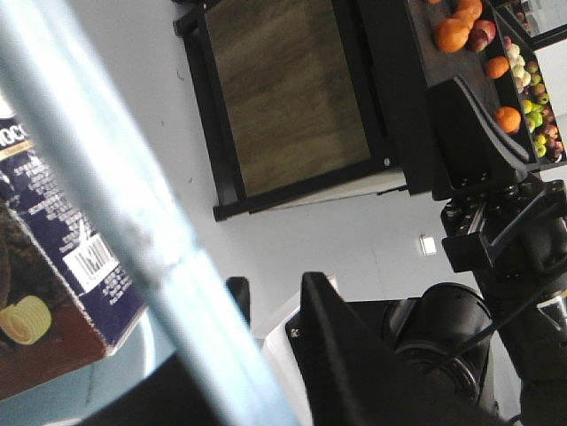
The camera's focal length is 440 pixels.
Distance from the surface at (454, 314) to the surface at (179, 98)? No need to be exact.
They're about 113 centimetres apart.
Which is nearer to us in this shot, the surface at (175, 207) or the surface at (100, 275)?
The surface at (175, 207) is the nearer one.
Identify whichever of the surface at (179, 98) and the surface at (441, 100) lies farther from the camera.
The surface at (179, 98) is more distant.
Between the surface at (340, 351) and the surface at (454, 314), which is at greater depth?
It would be the surface at (454, 314).
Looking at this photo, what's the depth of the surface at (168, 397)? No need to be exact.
I'd estimate 7 centimetres.
